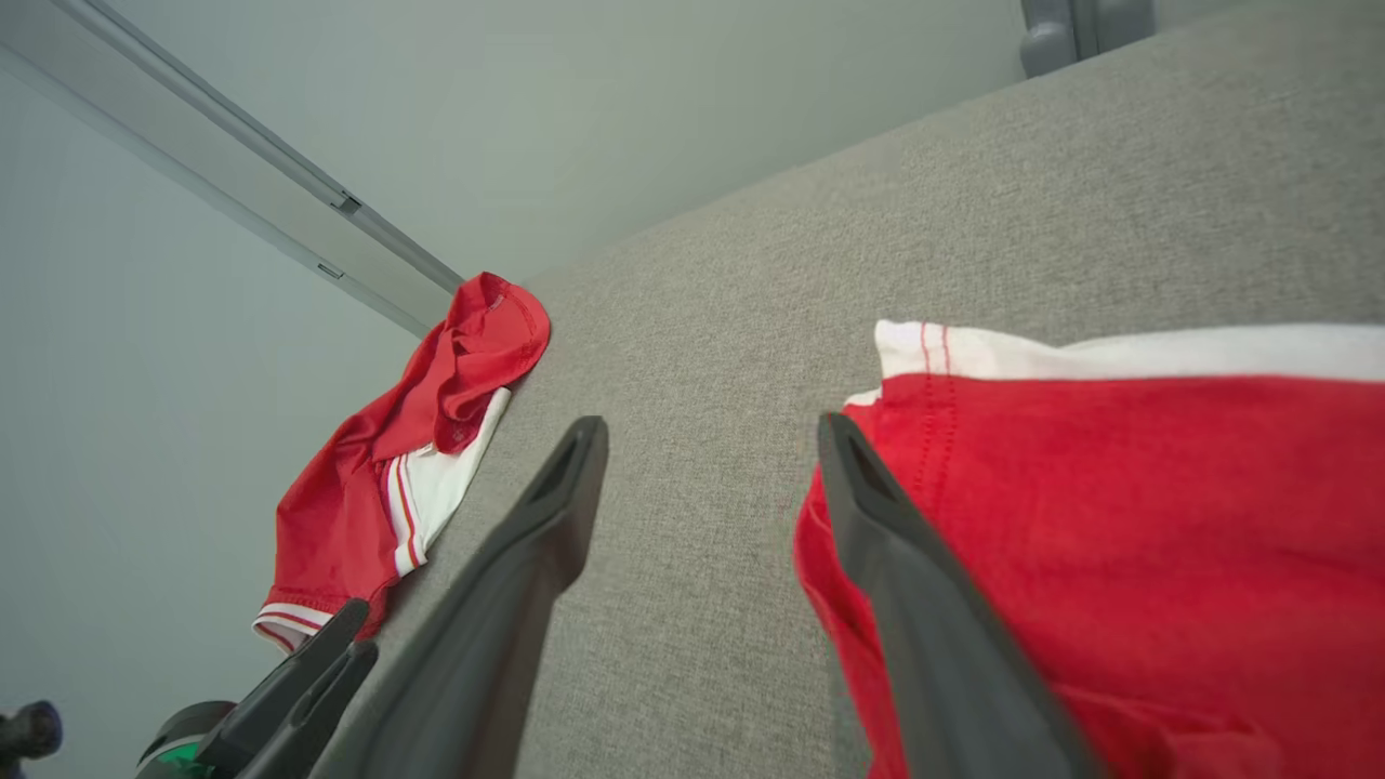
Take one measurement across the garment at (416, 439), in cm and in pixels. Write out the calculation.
Real size ≈ 29.4 cm
Opposite edges: (274, 641), (523, 290)
Size in the image = √((523 − 274)² + (641 − 290)²) = 430 px
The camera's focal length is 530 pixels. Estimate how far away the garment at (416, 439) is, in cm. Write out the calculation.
Depth = focal length × real size / size in the image = 530 × 29.4 / 430 = 36.2 cm
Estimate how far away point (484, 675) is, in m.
0.061
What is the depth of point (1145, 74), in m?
0.190
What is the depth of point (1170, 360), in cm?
12.9
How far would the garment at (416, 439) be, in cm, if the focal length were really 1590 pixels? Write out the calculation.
Depth = focal length × real size / size in the image = 1590 × 29.4 / 430 = 108.7 cm
